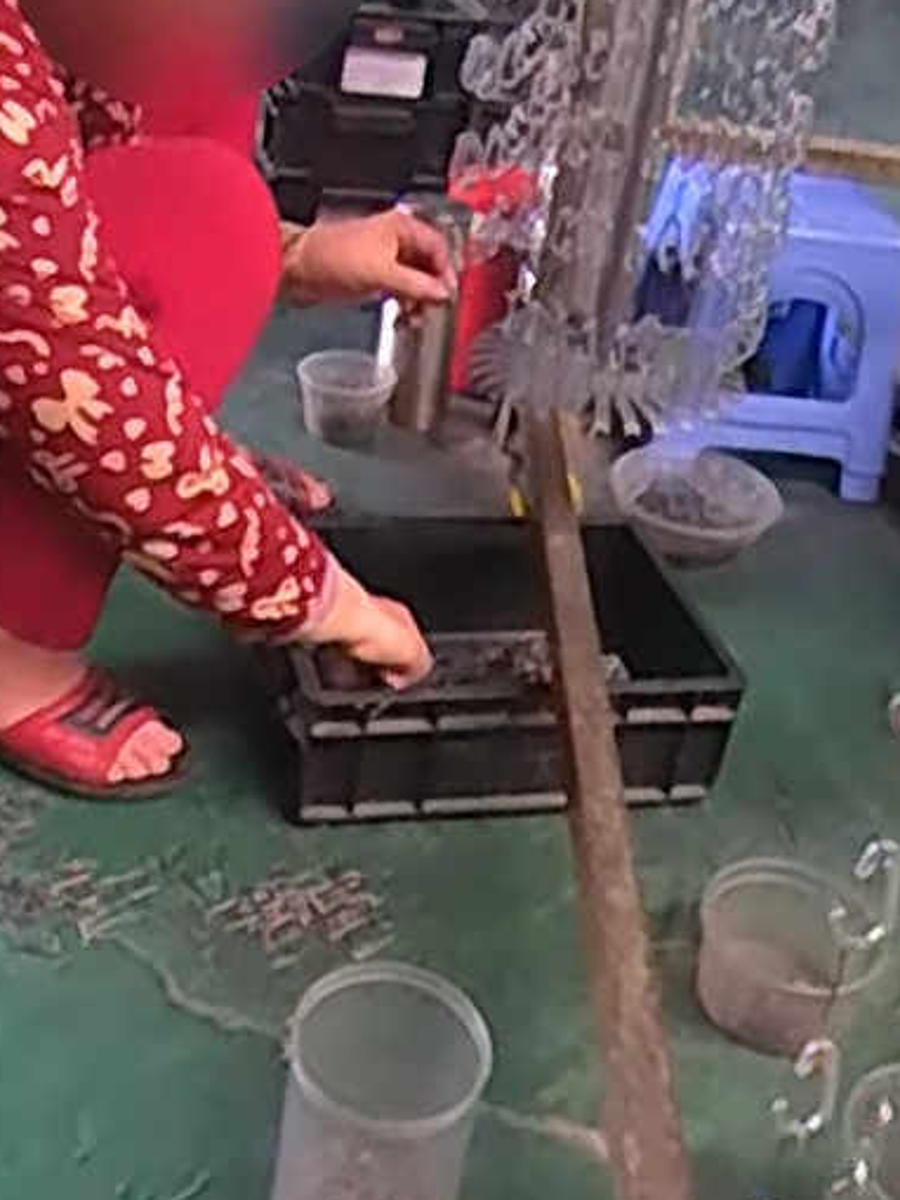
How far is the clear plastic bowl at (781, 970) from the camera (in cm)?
105.5
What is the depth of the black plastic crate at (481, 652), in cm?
129.0
